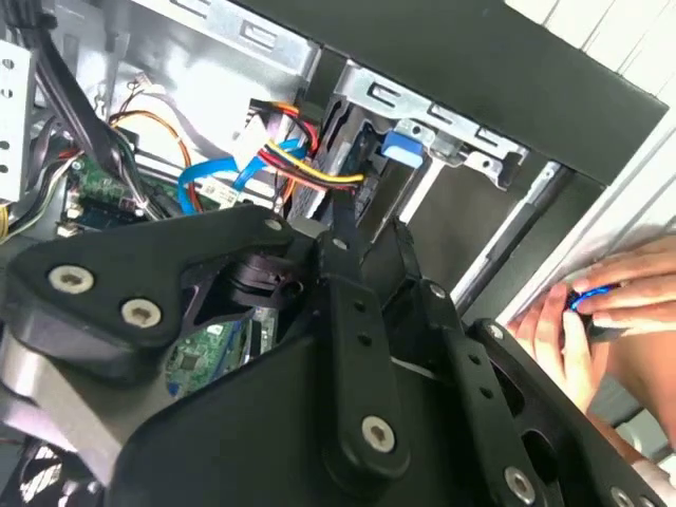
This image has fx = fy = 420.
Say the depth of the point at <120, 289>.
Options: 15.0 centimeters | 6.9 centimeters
6.9 centimeters
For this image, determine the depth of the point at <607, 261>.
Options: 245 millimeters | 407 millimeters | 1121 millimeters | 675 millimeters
407 millimeters
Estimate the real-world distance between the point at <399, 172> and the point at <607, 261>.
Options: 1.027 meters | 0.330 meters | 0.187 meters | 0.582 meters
0.330 meters
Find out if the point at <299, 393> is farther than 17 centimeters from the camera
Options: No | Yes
No
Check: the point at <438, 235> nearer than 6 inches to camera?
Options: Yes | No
No
